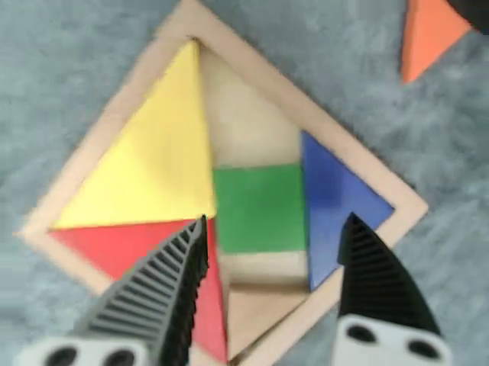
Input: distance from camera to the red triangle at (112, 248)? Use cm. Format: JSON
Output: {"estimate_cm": 14.2}
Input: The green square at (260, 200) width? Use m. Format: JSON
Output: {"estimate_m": 0.032}
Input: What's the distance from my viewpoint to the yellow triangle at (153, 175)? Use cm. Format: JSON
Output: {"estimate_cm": 13.2}
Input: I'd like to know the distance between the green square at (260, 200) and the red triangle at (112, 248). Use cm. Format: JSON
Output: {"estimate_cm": 6.4}
